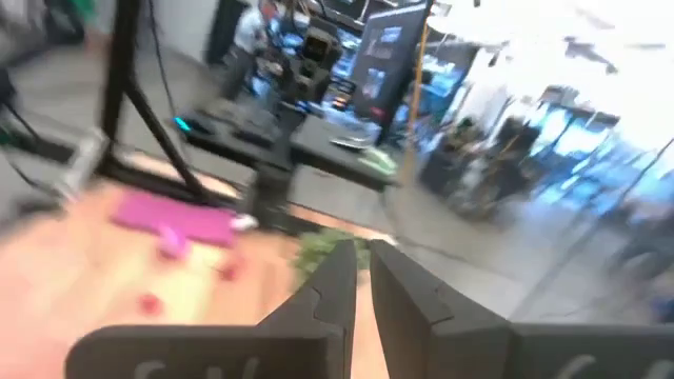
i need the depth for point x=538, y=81 I'd estimate 4.38 m.
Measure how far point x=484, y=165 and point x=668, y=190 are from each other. It's about 2.02 m.
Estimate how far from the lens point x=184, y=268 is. Around 0.60 m.
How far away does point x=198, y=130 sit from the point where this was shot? Point x=198, y=130 sits about 1.04 m away.
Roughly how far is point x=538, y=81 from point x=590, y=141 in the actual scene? My estimate is 1.03 m.
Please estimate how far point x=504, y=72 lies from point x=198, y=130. It comes to 4.54 m.
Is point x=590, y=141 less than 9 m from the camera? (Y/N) Y
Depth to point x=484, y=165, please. I'd say 4.84 m.
